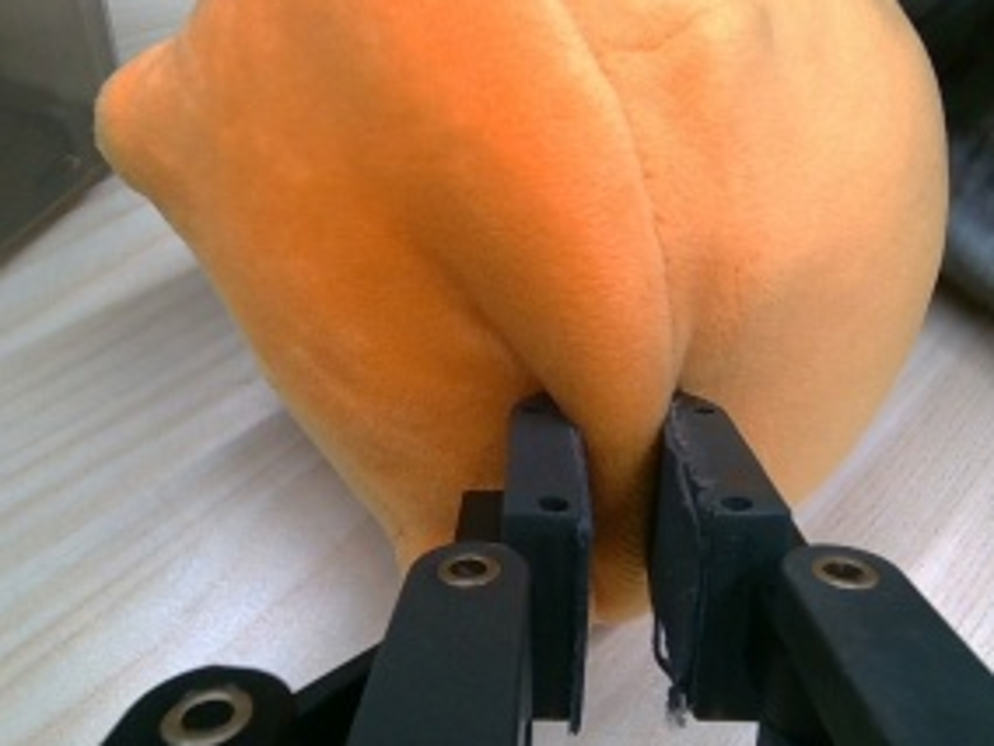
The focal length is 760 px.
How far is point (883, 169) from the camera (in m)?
0.12
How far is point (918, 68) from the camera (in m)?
0.11
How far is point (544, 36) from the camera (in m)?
0.08
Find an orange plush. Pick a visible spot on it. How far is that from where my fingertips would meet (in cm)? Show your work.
Where the fingertips would meet: pixel (614, 460), depth ~ 11.2 cm
Orange plush: pixel (505, 208), depth ~ 8.2 cm
Forward = object depth - fingertip depth = 8.2 - 11.2 = -3.0 cm
Right of the fingertips ~ -1.5 cm
Down from the fingertips ~ -2.9 cm
Straight-line distance = sqrt(forward**2 + right**2 + down**2) = sqrt((-3.0)**2 + (-1.5)**2 + (-2.9)**2) = 4.4 cm
